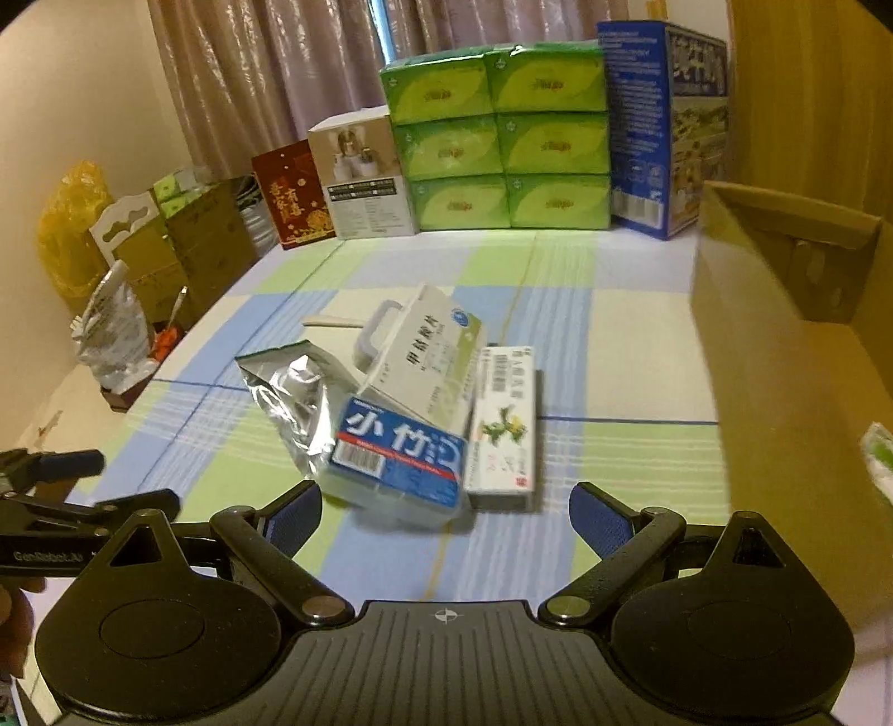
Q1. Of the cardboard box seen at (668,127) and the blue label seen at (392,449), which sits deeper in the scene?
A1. The cardboard box

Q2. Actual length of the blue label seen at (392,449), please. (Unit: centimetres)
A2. 7.4 cm

